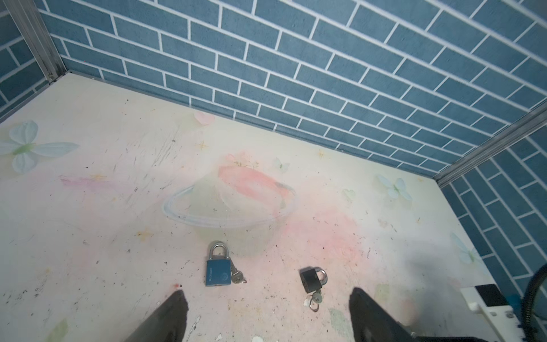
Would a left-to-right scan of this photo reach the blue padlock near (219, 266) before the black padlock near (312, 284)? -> Yes.
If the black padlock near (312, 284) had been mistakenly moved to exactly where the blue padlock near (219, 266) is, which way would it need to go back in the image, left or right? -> Right.
